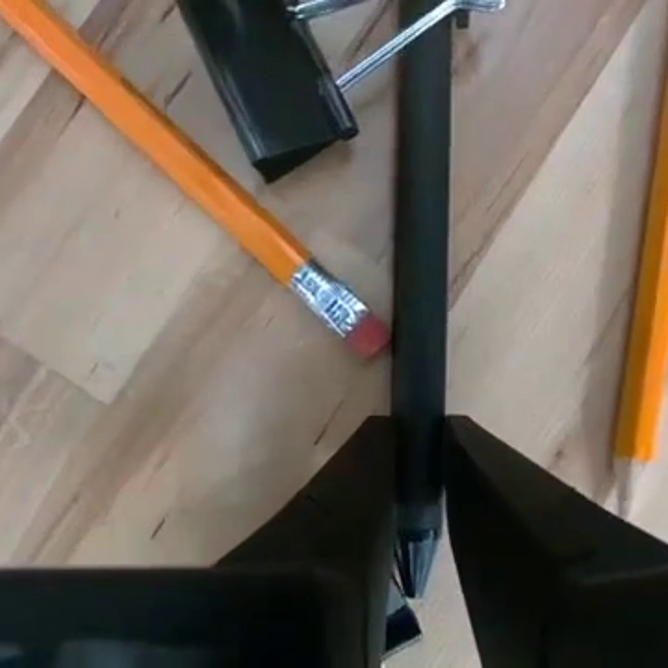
i need the depth for the binder clip at pixel (258,84)
Give it in inches.
Around 4 inches

Test item: indicate whether the binder clip at pixel (258,84) is located left or right of the gripper.
Left

In its own camera frame, must the tool tip rise or drop to point straight at the binder clip at pixel (258,84)?
Up

